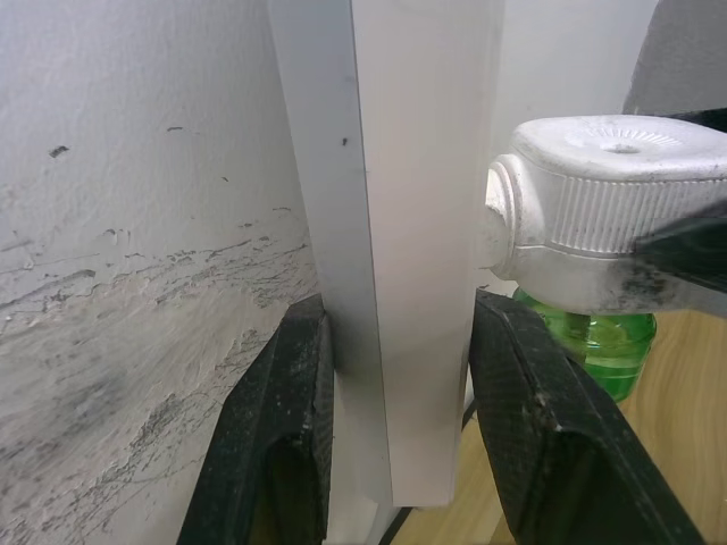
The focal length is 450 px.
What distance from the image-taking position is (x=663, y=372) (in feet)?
1.359

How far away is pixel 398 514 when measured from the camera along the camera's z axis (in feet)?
1.014

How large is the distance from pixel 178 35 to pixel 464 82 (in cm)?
5.1

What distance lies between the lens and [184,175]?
87mm

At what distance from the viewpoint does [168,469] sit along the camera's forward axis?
0.377 feet

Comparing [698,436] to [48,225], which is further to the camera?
[698,436]

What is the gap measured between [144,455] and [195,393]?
0.020 metres

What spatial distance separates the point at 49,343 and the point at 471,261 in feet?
0.261

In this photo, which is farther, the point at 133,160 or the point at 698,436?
the point at 698,436

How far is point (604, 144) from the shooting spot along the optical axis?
0.320ft

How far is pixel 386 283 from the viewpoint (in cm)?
7.6

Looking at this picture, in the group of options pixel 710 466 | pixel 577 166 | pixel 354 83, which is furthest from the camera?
pixel 710 466

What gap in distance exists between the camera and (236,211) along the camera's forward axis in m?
0.098

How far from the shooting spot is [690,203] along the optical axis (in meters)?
0.089

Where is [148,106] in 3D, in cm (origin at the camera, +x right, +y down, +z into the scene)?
(-3.8, -2.8, 7.8)

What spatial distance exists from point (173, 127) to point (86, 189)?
1.8cm

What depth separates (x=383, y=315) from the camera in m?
0.081

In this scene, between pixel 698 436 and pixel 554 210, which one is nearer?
pixel 554 210

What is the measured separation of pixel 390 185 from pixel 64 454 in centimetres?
9.4

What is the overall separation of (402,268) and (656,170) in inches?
2.22

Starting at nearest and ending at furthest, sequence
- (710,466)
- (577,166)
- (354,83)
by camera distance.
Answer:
(354,83), (577,166), (710,466)

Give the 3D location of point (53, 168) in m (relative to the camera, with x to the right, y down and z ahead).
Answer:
(-0.049, -0.016, 0.070)

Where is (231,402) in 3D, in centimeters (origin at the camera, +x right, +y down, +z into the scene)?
(-2.0, 2.0, 6.7)
